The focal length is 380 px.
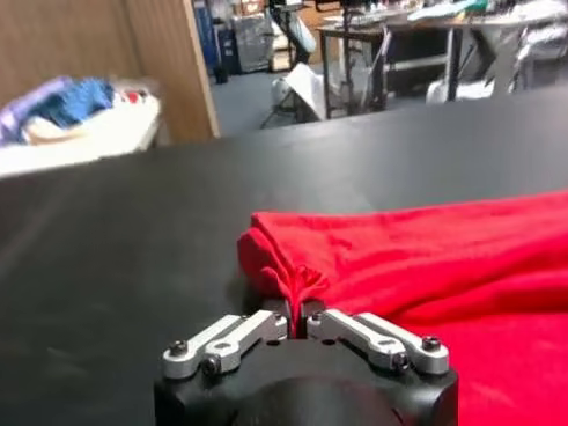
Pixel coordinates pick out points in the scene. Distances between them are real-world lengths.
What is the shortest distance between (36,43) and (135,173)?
3.135 ft

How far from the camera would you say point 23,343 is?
240mm

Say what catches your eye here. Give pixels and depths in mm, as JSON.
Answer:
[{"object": "T-shirt", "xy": [463, 266], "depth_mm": 232}]

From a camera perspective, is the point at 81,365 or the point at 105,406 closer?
the point at 105,406

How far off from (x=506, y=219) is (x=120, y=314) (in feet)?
0.96

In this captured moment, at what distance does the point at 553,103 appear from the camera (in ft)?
1.75

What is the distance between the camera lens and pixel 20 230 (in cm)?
38.5

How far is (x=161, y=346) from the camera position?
226 millimetres

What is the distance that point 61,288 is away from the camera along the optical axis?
288mm

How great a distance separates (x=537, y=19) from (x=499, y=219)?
4.871 ft

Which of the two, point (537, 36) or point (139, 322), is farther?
point (537, 36)

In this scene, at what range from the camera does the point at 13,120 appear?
0.70 meters

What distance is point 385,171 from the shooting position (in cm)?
40.7

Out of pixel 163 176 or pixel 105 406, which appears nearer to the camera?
pixel 105 406

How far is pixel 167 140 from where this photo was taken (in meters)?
1.12

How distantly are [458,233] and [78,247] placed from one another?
0.32 m

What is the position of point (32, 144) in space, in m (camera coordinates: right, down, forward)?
(-0.463, -0.127, 0.687)

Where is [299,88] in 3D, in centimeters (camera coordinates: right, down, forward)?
(12.0, -100.6, 307.9)
